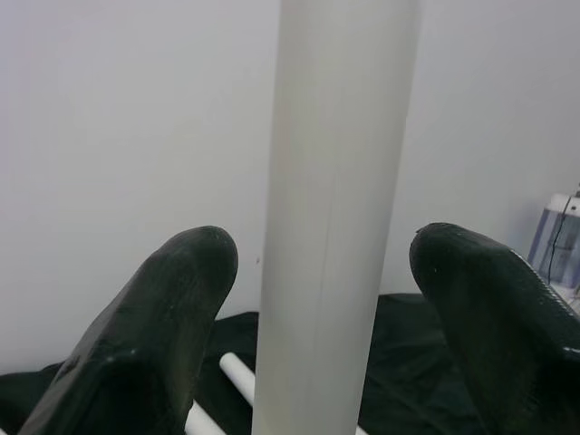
Q: Range to pixel (x=361, y=120)?
A: About 8.1 centimetres
Q: Check the photo: how much farther is pixel (x=149, y=120) than the upright table leg at (x=335, y=208)?
A: About 39.0 centimetres
Q: Along the viewing direction, how far away is pixel (x=315, y=24)?
A: About 7.7 centimetres
Q: how far away is pixel (x=420, y=267) from the camera in this shot
A: About 9.9 centimetres
Q: i need the depth for pixel (x=457, y=265)
A: About 8.0 centimetres
Q: Estimate the distance that separates the upright table leg at (x=335, y=208) and pixel (x=149, y=120).
A: About 45.4 centimetres
Q: Looking at this photo, what's the depth of pixel (x=303, y=181)?
A: About 8.6 centimetres
Q: Quick one: depth of pixel (x=388, y=24)?
A: About 7.6 centimetres
